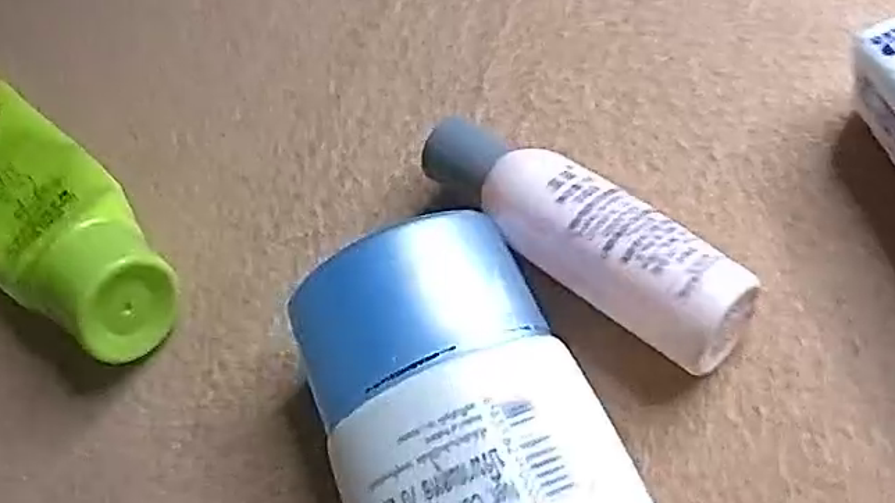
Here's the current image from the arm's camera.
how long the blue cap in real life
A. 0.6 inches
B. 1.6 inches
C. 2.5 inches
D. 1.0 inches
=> B.
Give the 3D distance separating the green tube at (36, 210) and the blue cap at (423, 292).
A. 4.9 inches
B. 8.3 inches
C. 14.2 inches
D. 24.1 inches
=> A.
